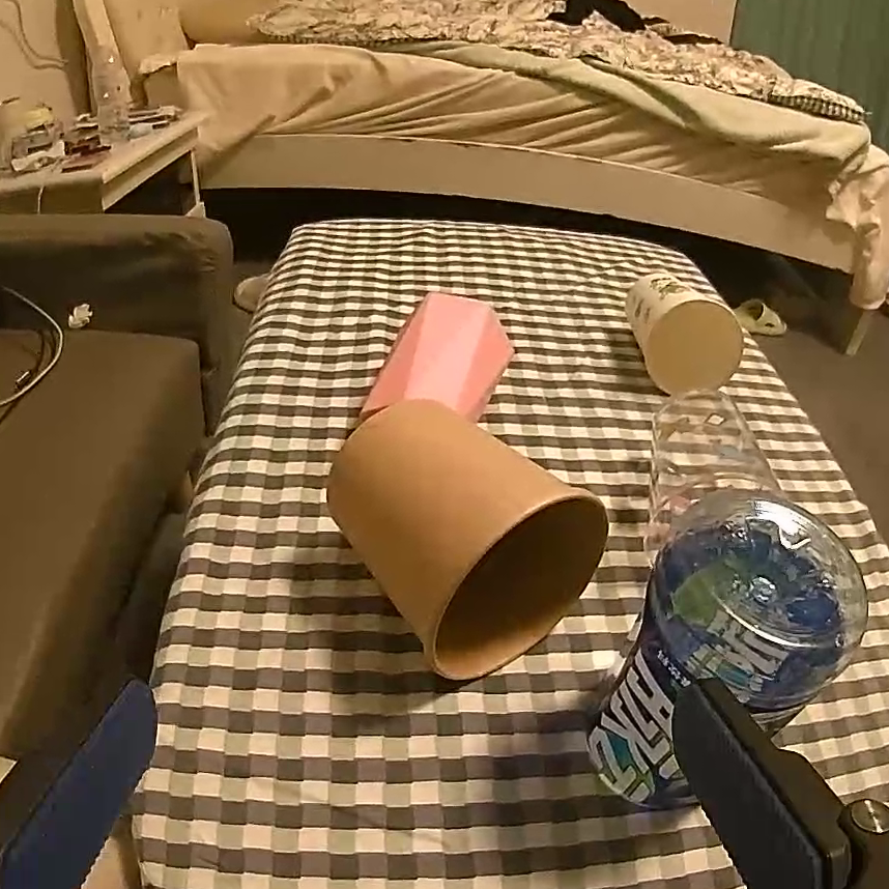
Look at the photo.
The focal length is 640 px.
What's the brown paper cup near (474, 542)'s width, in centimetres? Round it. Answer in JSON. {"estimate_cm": 7}
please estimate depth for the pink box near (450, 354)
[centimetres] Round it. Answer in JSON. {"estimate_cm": 32}
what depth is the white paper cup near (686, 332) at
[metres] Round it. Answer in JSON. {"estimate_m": 0.37}
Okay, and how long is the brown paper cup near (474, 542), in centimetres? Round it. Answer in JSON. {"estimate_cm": 11}
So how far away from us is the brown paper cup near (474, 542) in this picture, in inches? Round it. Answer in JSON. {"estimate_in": 8}
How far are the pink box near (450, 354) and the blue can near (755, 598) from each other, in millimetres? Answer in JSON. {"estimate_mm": 207}
